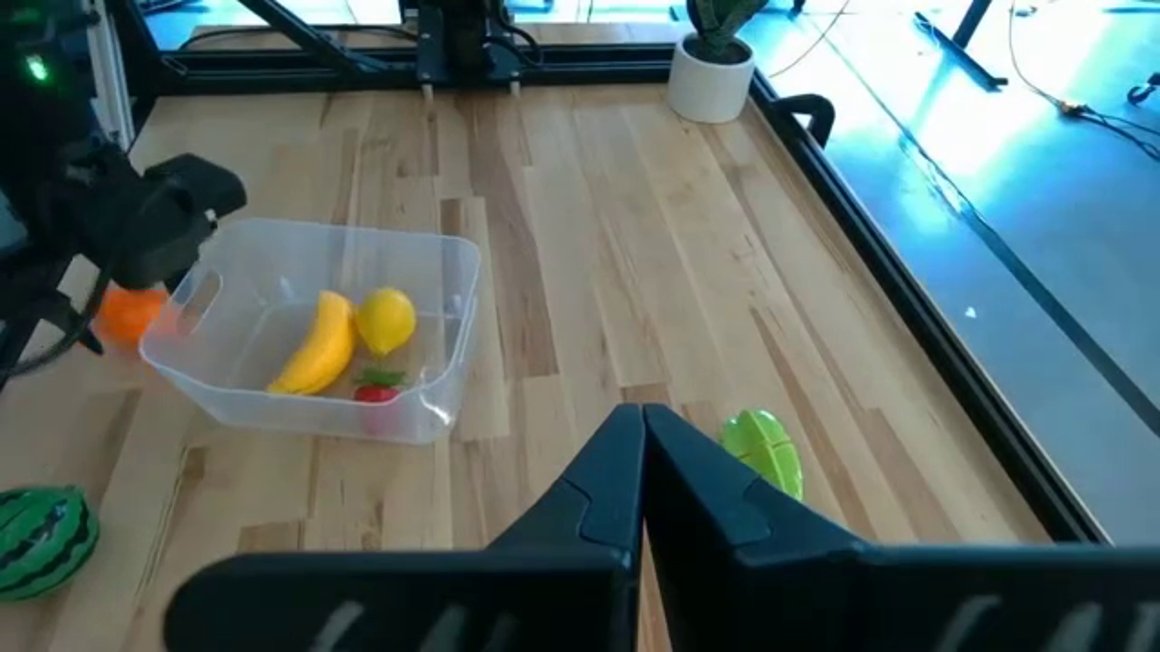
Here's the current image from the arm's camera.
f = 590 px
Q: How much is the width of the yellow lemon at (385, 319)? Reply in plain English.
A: From the image, the width of the yellow lemon at (385, 319) is estimated at 1.7 in.
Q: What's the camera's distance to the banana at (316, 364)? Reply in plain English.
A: Along the camera's viewing axis, the banana at (316, 364) is 16.6 in out.
